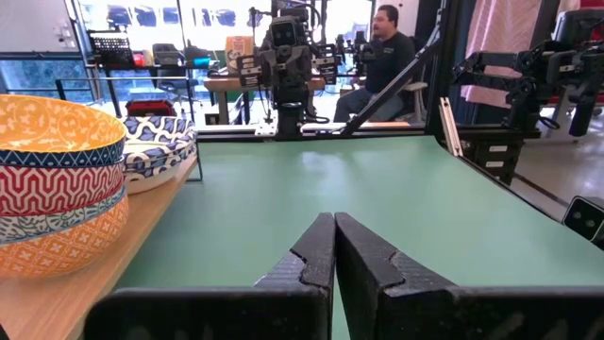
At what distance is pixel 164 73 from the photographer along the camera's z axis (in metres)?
3.51

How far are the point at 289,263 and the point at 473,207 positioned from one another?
0.48 m

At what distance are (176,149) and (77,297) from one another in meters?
0.20

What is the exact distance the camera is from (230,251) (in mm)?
380

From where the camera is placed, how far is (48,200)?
22.3 cm

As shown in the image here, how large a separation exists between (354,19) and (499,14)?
1529 millimetres

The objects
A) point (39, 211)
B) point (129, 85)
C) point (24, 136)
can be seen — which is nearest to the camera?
point (39, 211)

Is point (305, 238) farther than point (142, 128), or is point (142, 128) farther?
point (142, 128)

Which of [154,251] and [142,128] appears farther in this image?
[142,128]

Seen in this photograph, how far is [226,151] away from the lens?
70.9 centimetres

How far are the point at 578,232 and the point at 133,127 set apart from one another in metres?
0.68

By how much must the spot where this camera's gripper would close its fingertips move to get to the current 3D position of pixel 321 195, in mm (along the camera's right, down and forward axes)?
(17, 18, 402)

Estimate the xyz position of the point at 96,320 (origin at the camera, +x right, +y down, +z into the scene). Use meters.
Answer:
(-0.025, 0.018, 0.036)

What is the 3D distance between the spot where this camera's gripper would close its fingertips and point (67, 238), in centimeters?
24.3

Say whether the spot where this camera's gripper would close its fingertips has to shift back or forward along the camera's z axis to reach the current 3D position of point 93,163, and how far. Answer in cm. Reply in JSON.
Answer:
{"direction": "forward", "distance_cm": 13.1}

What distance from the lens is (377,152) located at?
0.69 metres

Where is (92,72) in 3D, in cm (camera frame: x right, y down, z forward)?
(-254.8, -120.7, 363.3)

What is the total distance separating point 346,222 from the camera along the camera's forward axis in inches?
3.76

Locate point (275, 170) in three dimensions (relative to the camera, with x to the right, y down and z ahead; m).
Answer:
(-0.059, -0.005, 0.609)

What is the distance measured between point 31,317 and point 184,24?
413.7 cm

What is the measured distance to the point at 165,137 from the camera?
0.50 meters

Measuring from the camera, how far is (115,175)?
0.27 meters

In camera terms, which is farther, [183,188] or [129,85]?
[129,85]

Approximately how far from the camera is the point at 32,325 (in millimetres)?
225

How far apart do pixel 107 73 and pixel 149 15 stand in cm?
85.0

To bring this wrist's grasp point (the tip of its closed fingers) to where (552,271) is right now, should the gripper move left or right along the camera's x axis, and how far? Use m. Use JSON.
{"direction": "right", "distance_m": 0.269}

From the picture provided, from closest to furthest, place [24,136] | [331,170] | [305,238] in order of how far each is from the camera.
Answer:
[305,238] → [24,136] → [331,170]
